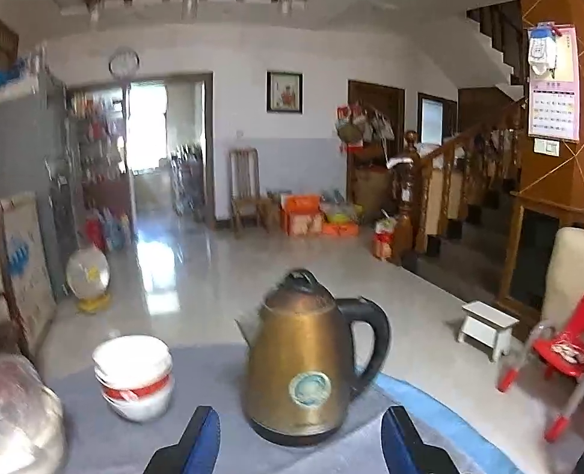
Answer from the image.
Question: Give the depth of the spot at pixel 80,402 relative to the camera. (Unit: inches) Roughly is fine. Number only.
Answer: 20

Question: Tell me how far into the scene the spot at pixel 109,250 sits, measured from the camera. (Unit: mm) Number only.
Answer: 3708

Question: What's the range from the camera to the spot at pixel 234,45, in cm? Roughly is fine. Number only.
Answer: 414

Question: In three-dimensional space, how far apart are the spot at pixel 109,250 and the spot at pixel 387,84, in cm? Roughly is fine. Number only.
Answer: 424

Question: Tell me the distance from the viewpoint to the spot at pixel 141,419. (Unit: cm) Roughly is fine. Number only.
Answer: 47

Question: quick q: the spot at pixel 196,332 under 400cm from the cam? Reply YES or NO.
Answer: YES.

